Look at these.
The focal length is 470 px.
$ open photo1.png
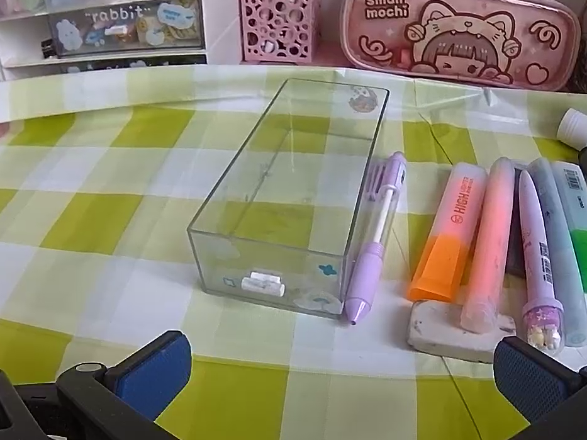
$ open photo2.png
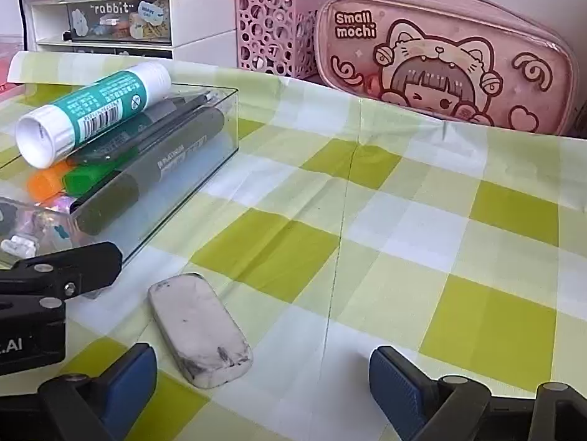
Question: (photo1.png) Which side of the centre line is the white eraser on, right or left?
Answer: right

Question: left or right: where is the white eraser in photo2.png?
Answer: left

